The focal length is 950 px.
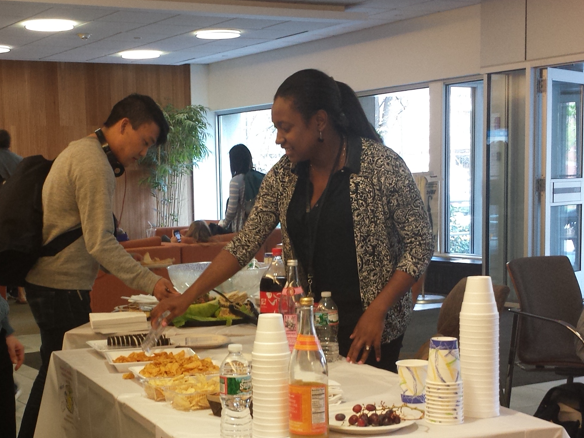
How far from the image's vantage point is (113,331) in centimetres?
318

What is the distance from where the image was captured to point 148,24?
32.9 ft

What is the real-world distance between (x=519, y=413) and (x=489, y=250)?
7.41 m

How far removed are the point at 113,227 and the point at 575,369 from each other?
7.49 ft

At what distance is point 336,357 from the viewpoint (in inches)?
106

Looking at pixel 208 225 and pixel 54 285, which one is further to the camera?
pixel 208 225

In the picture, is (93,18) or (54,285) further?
(93,18)

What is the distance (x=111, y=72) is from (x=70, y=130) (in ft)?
3.54

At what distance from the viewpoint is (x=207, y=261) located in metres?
7.34

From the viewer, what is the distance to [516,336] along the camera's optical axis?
441 centimetres

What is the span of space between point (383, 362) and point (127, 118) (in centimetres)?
133

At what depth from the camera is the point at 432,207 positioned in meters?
10.8

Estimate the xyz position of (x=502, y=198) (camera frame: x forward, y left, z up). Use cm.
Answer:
(938, -200, 18)

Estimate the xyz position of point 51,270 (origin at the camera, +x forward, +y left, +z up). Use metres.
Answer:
(3.63, 0.94, -0.20)

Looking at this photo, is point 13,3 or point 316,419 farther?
point 13,3

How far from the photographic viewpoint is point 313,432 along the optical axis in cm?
191

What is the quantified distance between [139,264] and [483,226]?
21.5ft

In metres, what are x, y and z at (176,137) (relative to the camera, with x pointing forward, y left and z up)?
(13.60, 1.66, 1.17)

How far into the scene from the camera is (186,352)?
2.72m

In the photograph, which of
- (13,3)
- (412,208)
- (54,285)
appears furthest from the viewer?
(13,3)

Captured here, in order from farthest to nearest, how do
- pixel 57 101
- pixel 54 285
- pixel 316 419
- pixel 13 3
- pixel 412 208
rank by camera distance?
1. pixel 57 101
2. pixel 13 3
3. pixel 54 285
4. pixel 412 208
5. pixel 316 419

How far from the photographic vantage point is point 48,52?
11.9m

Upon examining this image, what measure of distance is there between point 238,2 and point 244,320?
664 centimetres
